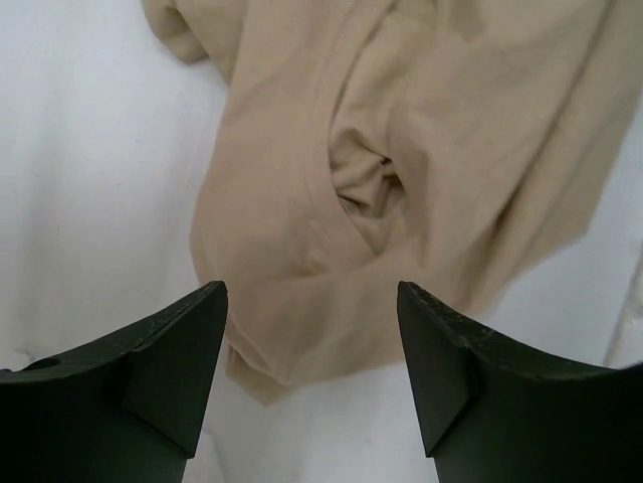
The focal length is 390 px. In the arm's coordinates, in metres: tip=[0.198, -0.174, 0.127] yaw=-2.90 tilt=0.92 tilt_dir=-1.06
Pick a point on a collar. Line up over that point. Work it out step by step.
Collar: at (337, 206)
Spot straight below the gripper: (362, 272)
Gap right in the picture: about -0.016 m
Gap up in the picture: about 0.038 m
Picture right, in the arm's axes = (cos(yaw), sin(yaw)) = (cos(-2.90), sin(-2.90)) = (-0.971, -0.239)
Picture up, in the arm's axes = (-sin(yaw), cos(yaw)) = (0.239, -0.971)
Move = gap right * picture right + gap up * picture up = -0.016 * (-0.971, -0.239) + 0.038 * (0.239, -0.971) = (0.025, -0.033) m
Target = tip + move = (0.198, -0.174) + (0.025, -0.033) = (0.223, -0.207) m
Distance to move = sqrt(0.025^2 + (-0.033)^2) = 0.041 m
Already lined up (within 0.02 m)? 0.041 >= 0.02, so no
